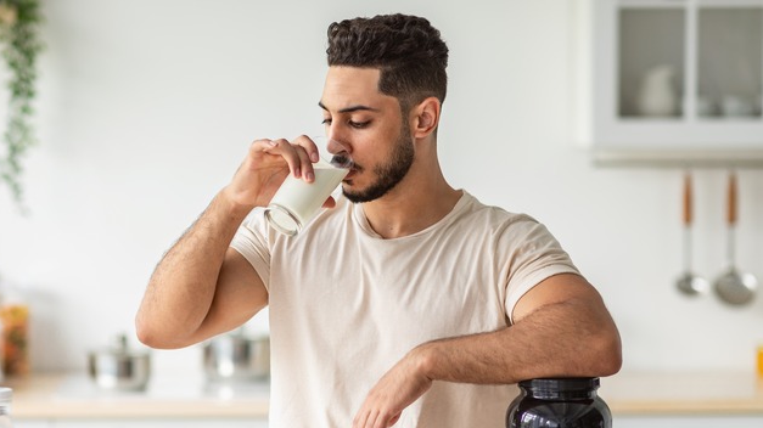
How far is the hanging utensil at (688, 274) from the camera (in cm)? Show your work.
Edges: (689, 171), (689, 297)
Actual size ≈ 40.1 cm
Size in the image = 297 - 171 = 126 px
Focal length ≈ 1230 px
Depth = focal length × actual size / size in the image = 1230 × 40.1 / 126 = 391.5 cm
